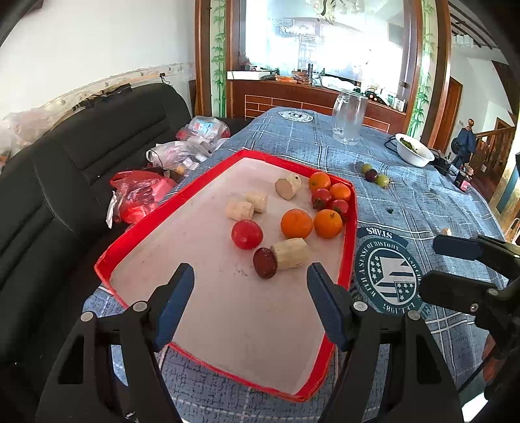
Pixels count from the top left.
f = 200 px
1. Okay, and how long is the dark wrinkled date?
1.2 inches.
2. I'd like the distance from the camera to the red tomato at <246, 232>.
7.8 inches.
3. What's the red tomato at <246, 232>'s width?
1.2 inches.
